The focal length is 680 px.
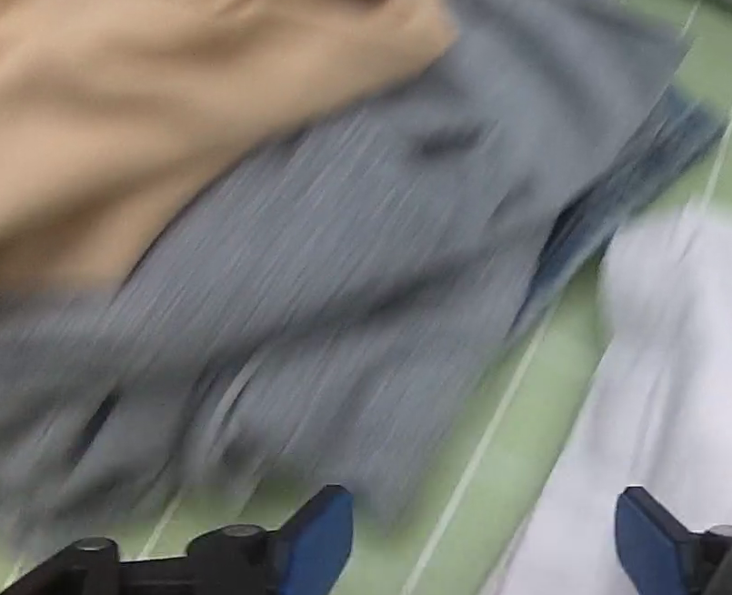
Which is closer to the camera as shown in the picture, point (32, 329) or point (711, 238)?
point (32, 329)

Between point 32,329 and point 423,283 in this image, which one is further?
point 423,283

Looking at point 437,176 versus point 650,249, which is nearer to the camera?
point 437,176

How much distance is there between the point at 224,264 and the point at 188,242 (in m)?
0.011

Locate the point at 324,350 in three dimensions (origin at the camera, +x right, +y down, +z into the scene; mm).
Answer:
(-11, 14, 183)

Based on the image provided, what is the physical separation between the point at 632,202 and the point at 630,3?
0.533 feet

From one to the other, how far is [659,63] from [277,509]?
0.200m

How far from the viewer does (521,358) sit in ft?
0.730

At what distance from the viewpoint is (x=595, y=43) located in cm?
21.7

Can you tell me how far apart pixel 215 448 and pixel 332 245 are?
62 millimetres

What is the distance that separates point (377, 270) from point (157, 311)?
58mm

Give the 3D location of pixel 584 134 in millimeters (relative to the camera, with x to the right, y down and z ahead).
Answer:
(73, -56, 218)

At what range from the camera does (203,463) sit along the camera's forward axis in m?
0.177

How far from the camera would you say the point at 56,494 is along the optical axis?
18.0 cm

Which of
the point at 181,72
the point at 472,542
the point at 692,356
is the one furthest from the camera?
the point at 692,356

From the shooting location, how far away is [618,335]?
225 millimetres

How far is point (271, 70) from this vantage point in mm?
166

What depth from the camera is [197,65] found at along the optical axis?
0.519 feet

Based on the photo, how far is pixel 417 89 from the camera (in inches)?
7.85

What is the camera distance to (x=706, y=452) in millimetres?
198

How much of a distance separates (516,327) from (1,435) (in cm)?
16.4

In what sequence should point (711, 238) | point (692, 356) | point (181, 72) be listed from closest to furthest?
point (181, 72)
point (692, 356)
point (711, 238)

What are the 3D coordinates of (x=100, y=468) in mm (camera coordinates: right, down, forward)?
(-77, 47, 179)
